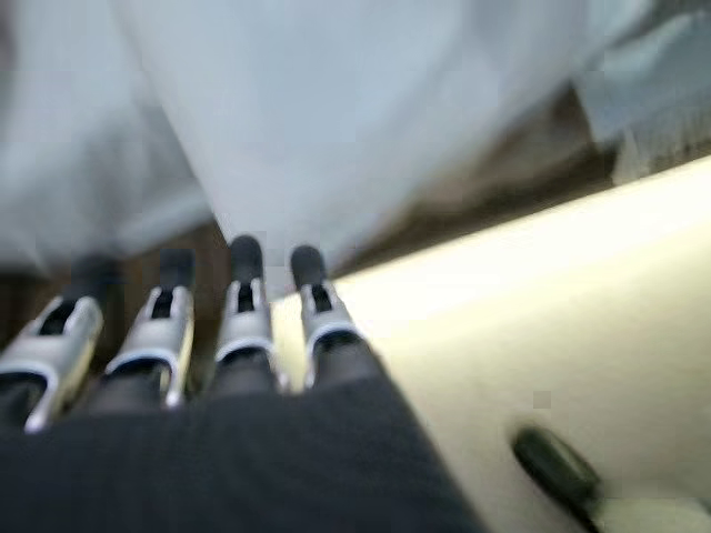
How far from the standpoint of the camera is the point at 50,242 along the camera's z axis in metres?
0.721

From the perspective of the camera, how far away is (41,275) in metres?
0.731

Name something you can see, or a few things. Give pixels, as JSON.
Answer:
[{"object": "duvet", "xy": [332, 110]}]

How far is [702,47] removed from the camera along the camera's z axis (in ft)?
0.862

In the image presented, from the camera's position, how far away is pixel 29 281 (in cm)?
71.0

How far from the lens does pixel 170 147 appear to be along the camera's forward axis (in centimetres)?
67.4
